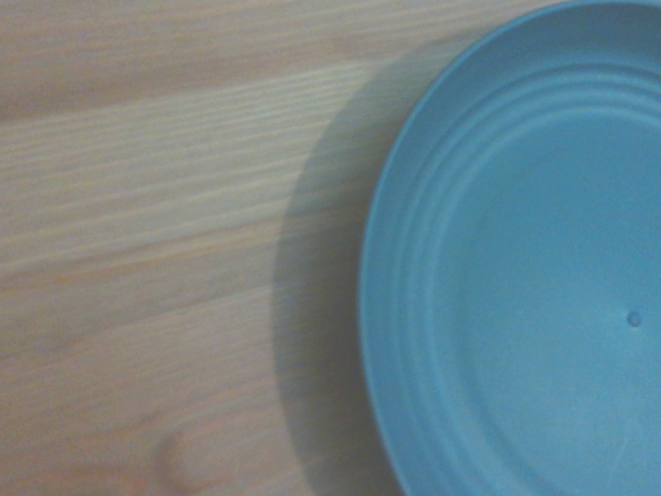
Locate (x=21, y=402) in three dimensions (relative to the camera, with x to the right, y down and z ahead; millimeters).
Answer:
(-76, 38, 204)

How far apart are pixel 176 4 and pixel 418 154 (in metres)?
0.084

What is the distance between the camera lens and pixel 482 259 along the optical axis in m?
0.241

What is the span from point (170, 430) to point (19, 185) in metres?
0.075

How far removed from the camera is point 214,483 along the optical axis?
0.211 m

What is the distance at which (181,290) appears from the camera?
221 millimetres

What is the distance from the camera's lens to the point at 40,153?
0.219 m

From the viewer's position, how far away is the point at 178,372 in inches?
8.48

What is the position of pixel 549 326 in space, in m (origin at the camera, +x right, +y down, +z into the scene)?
(0.067, 0.024, 0.242)

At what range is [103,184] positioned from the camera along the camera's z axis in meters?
0.222

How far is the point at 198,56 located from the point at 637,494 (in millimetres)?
183

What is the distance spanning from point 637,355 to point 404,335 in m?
0.079

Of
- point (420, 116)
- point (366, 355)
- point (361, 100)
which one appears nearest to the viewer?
point (366, 355)

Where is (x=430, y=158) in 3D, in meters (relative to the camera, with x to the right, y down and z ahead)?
(0.029, -0.026, 0.237)

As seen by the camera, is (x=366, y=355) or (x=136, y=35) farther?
(x=136, y=35)

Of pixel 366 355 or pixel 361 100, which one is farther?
pixel 361 100

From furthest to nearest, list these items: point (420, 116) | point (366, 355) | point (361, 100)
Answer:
point (361, 100) > point (420, 116) > point (366, 355)

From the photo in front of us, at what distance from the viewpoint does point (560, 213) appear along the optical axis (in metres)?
0.253

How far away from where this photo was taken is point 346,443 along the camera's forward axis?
22.3 cm

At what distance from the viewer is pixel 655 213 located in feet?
0.860

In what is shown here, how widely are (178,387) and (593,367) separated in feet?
0.405

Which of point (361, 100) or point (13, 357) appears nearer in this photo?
point (13, 357)

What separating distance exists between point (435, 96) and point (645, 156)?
8.6cm
